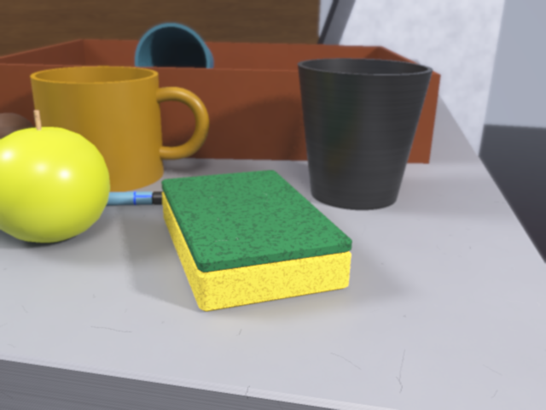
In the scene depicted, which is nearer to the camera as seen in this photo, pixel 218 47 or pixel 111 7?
pixel 218 47

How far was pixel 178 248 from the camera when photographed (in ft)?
0.912

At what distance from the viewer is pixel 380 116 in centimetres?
32.1

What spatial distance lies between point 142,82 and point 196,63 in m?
0.230

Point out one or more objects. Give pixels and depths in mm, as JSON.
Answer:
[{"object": "mug", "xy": [117, 118], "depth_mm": 356}]

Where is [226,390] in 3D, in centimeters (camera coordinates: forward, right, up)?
(19.2, -1.7, -6.7)

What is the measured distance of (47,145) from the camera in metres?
0.272

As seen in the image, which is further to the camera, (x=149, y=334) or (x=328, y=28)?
(x=328, y=28)

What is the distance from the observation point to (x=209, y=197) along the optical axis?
0.968ft

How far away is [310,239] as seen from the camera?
9.73 inches

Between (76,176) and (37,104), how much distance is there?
0.117 meters

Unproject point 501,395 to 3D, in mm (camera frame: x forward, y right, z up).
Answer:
(190, 82, -68)

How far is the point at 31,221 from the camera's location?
270mm

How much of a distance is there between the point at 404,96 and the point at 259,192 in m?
0.105

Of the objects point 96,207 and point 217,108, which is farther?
point 217,108

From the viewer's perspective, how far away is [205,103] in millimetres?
438

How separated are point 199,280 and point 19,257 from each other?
0.114 m

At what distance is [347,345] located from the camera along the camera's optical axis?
0.708 ft
